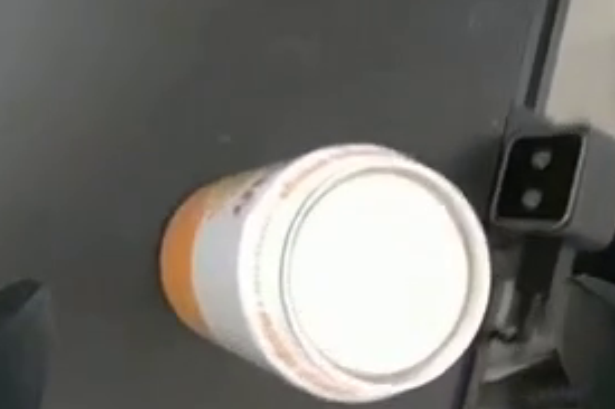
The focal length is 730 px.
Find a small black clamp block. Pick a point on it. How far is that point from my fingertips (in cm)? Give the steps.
Where the fingertips would meet: at (303, 312), depth ~ 11.0 cm
Small black clamp block: at (560, 182), depth ~ 28.5 cm
Forward = object depth - fingertip depth = 28.5 - 11.0 = 17.5 cm
Right of the fingertips ~ 11.7 cm
Down from the fingertips ~ -2.1 cm
Total distance = sqrt(forward**2 + right**2 + down**2) = sqrt(17.5**2 + 11.7**2 + (-2.1)**2) = 21.2 cm
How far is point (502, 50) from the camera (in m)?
0.331
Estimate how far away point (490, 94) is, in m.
0.328
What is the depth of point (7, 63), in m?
0.265
